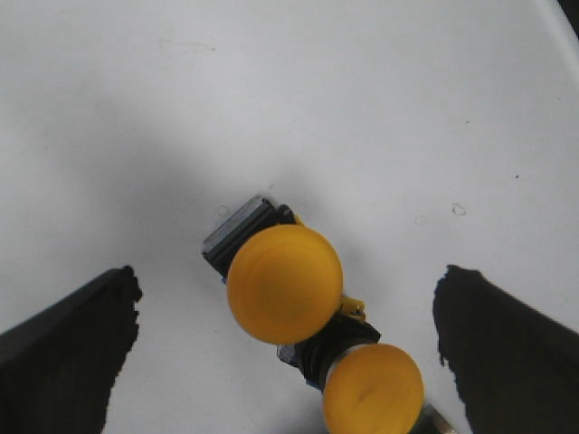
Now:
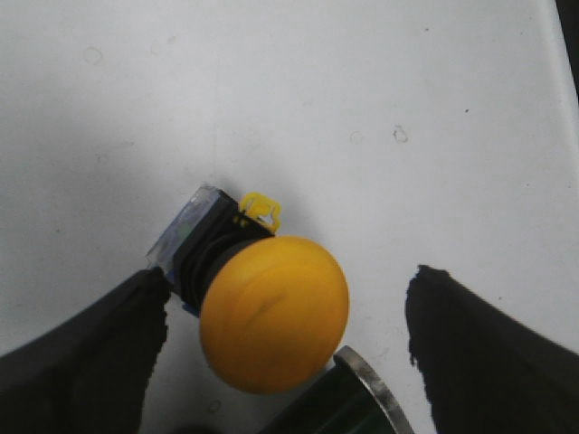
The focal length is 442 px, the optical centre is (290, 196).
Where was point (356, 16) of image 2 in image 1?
[405, 130]
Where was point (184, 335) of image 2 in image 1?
[309, 393]
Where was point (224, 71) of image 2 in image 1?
[310, 198]
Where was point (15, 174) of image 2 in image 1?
[187, 299]
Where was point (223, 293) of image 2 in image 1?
[334, 387]
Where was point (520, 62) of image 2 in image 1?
[564, 123]
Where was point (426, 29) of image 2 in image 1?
[468, 122]
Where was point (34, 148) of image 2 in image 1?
[196, 280]
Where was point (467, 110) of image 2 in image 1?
[516, 176]
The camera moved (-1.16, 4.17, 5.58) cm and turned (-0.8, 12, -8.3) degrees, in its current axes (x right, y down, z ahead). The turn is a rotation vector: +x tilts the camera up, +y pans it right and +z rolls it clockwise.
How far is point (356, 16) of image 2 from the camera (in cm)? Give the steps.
Match in image 1: (405, 130)
Lens distortion: small
Without the rotation = (405, 130) rotated by (0.8, -12, 8.3) degrees = (319, 136)
Shift in y = 136 − 16 = 120 px
Pixels from centre = 136 − 196 = -60 px
Depth = (focal length × move down − pixels from centre × move ahead) / shift = (442 × 4.17 − (-60) × 5.58) / 120 = (1843.14 − (-334.8)) / 120 = 2177.94 / 120 = 18.1 cm
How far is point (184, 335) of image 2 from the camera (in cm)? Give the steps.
Match in image 1: (309, 393)
Lens distortion: small
Without the rotation = (309, 393) rotated by (0.8, -12, 8.3) degrees = (187, 383)
Shift in y = 383 − 335 = 48 px
Pixels from centre = 383 − 196 = 187 px
Depth = (focal length × move down − pixels from centre × move ahead) / shift = (442 × 4.17 − 187 × 5.58) / 48 = (1843.14 − 1043.46) / 48 = 799.68 / 48 = 16.7 cm
